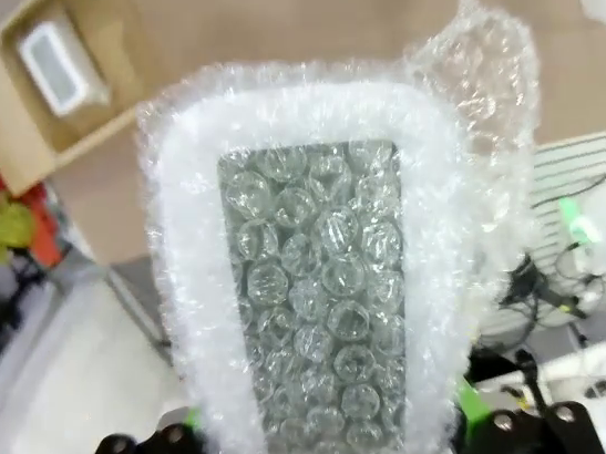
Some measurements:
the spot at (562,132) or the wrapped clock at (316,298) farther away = spot at (562,132)
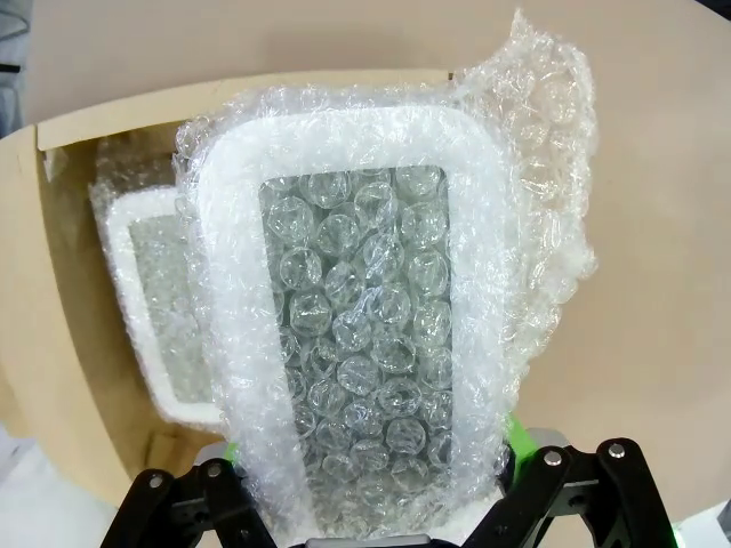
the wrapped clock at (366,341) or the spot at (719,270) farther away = spot at (719,270)
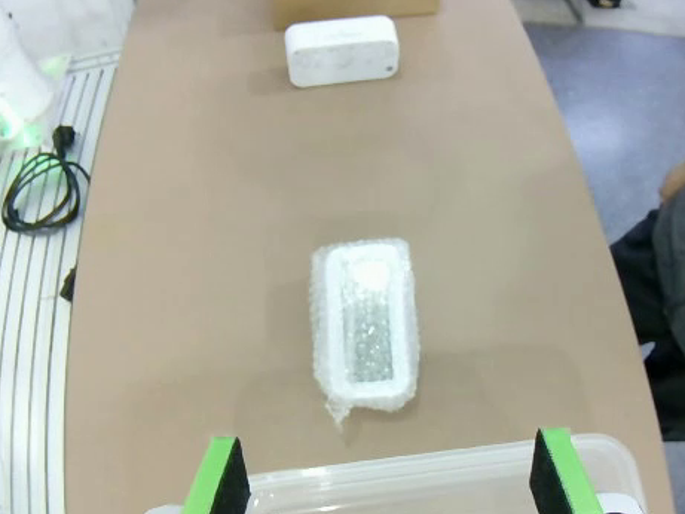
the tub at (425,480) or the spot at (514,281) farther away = spot at (514,281)
